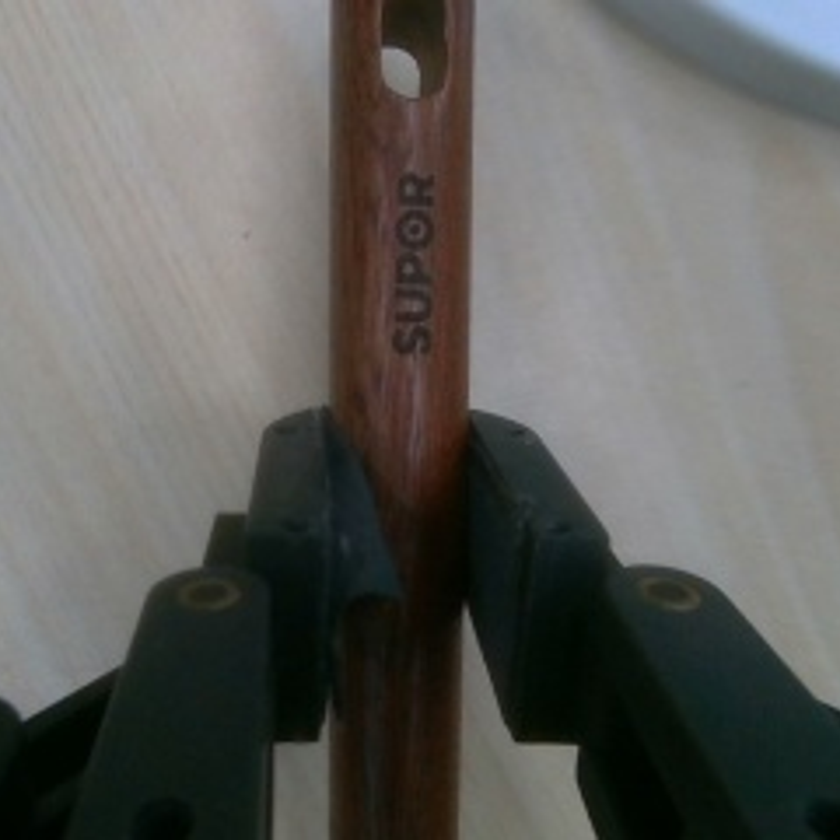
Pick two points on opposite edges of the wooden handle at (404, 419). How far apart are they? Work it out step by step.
True size ≈ 1.4 cm
Edge pixels: (337, 419), (467, 419)
Apparent size = 467 - 337 = 130 px
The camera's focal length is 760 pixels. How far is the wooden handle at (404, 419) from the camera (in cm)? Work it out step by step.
Depth = focal length × true size / apparent size = 760 × 1.4 / 130 = 8.2 cm
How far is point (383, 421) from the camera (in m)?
0.083
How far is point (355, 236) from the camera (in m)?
0.082
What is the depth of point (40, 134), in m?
0.118
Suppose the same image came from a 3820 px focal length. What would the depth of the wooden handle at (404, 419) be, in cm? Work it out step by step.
Depth = focal length × true size / apparent size = 3820 × 1.4 / 130 = 41.1 cm
